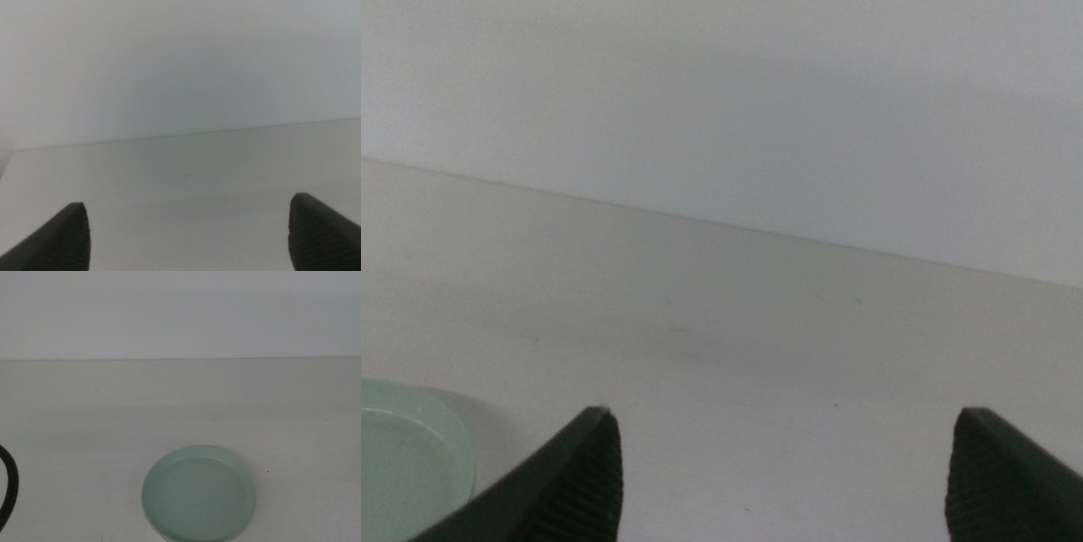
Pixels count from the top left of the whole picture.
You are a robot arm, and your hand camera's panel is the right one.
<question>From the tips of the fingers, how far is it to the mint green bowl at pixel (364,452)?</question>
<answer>roughly 15.0 in</answer>
